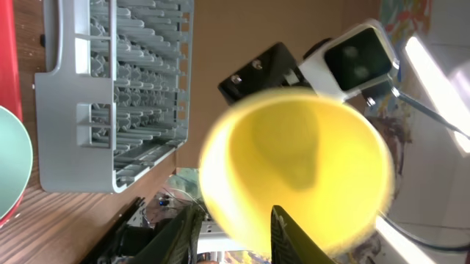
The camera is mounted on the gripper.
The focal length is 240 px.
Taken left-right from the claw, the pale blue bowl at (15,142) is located twenty-three centimetres to the left.
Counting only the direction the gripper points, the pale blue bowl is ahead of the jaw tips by fourteen centimetres.
